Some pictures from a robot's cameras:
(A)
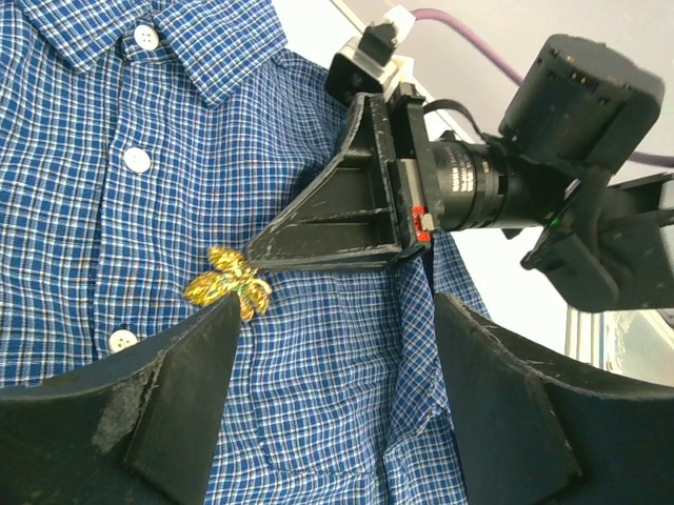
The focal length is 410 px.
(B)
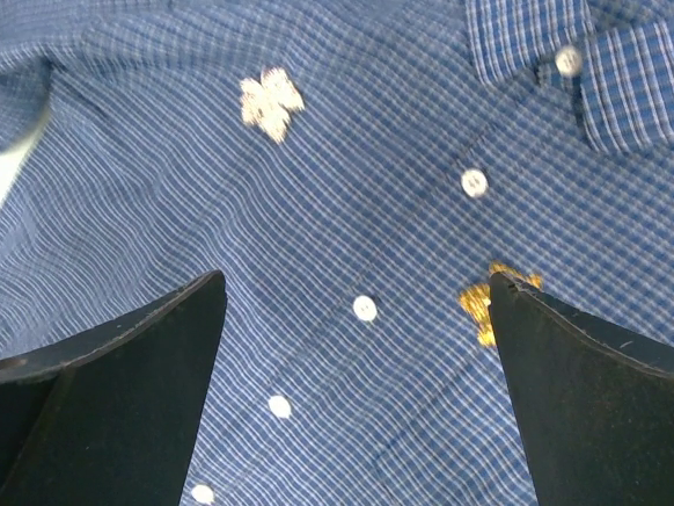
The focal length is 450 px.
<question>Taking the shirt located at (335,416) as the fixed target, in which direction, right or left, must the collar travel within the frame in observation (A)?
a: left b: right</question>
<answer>b: right</answer>
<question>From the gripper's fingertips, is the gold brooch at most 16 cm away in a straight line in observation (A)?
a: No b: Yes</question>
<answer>b: Yes</answer>
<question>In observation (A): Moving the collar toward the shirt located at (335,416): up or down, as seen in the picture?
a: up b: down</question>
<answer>b: down</answer>
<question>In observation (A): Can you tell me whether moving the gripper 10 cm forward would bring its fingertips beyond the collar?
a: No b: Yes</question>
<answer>a: No</answer>
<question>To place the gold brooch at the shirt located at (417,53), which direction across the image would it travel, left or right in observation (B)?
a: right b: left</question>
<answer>a: right</answer>
